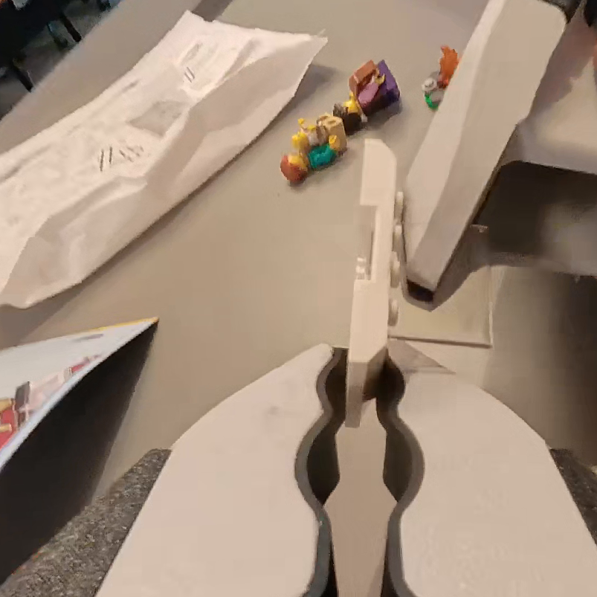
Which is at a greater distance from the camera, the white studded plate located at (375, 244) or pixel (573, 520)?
the white studded plate located at (375, 244)
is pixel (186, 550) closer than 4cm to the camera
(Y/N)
N
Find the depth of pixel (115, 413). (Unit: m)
0.267m
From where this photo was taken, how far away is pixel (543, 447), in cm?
8.9cm
